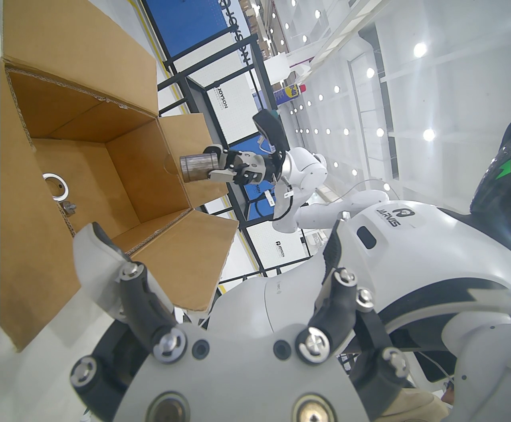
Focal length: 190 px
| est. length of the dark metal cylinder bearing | 0.069 m |
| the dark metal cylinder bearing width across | 0.049 m |
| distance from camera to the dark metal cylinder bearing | 0.355 m |
